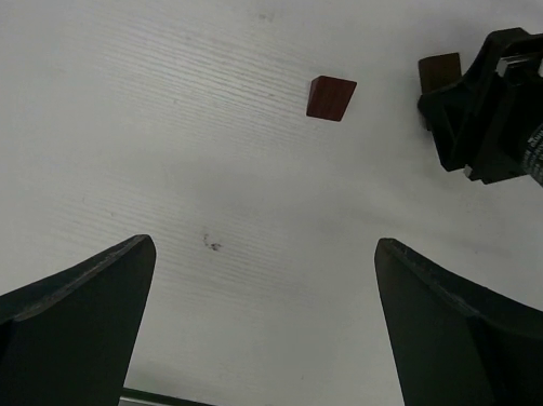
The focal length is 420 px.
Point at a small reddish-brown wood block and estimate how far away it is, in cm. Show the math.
Position in the image: (331, 93)
Edges: (309, 94), (349, 102)
Size in the image = √((349 − 309)² + (102 − 94)²) = 41 px
Actual size ≈ 3.1 cm
Depth = focal length × actual size ÷ size in the image = 420 × 3.1 ÷ 41 = 31.8 cm
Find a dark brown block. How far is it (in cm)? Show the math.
Position in the image: (439, 71)
Edges: (420, 76), (459, 69)
Size in the image = √((459 − 420)² + (76 − 69)²) = 40 px
Actual size ≈ 3.1 cm
Depth = focal length × actual size ÷ size in the image = 420 × 3.1 ÷ 40 = 32.5 cm
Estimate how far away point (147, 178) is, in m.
0.331
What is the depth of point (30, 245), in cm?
32.5
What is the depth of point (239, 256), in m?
0.350
